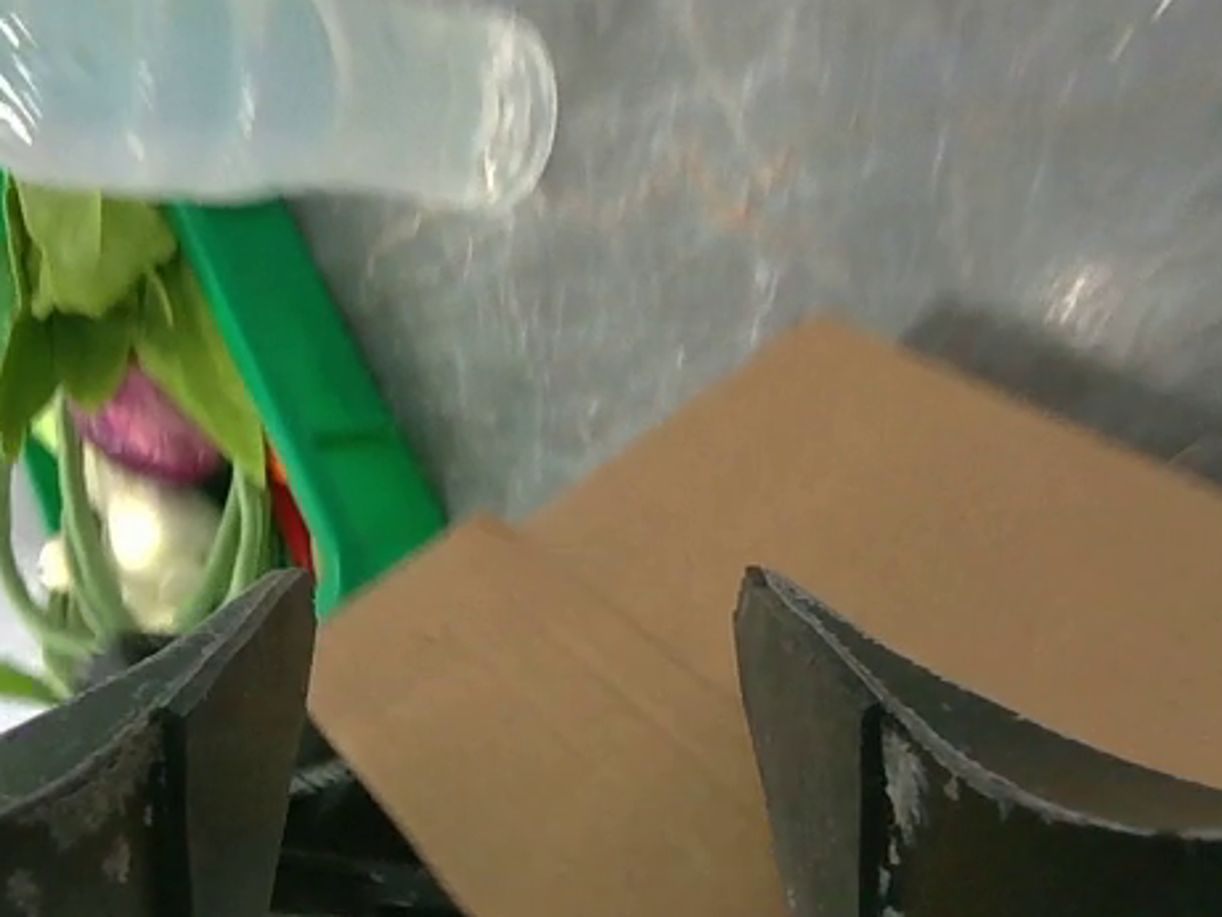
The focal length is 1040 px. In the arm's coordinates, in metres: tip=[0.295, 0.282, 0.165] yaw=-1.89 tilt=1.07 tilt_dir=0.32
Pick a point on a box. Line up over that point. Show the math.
Box: at (526, 690)
Where the gripper would land: (778, 536)
Gap right in the picture: about -0.013 m
Gap up in the picture: about -0.020 m
Picture right, in the arm's axes = (cos(yaw), sin(yaw)) = (cos(-1.89), sin(-1.89)) = (-0.314, -0.949)
Picture up, in the arm's axes = (-sin(yaw), cos(yaw)) = (0.949, -0.314)
Move = gap right * picture right + gap up * picture up = -0.013 * (-0.314, -0.949) + (-0.020) * (0.949, -0.314) = (-0.015, 0.019) m
Goal = tip + move = (0.295, 0.282) + (-0.015, 0.019) = (0.280, 0.301) m
Length of the move = sqrt((-0.015)^2 + 0.019^2) = 0.024 m
Lined up already (within 0.02 m)? 0.024 >= 0.02, so no
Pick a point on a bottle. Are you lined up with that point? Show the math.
Bottle: at (102, 64)
Where the gripper would land: (778, 536)
Gap right in the picture: about -0.138 m
Gap up in the picture: about 0.102 m
Picture right, in the arm's axes = (cos(yaw), sin(yaw)) = (cos(-1.89), sin(-1.89)) = (-0.314, -0.949)
Picture up, in the arm's axes = (-sin(yaw), cos(yaw)) = (0.949, -0.314)
Move = gap right * picture right + gap up * picture up = -0.138 * (-0.314, -0.949) + 0.102 * (0.949, -0.314) = (0.140, 0.099) m
Goal = tip + move = (0.295, 0.282) + (0.140, 0.099) = (0.435, 0.381) m
Length of the move = sqrt(0.140^2 + 0.099^2) = 0.171 m
Lined up (within 0.02 m)? 0.171 >= 0.02, so no
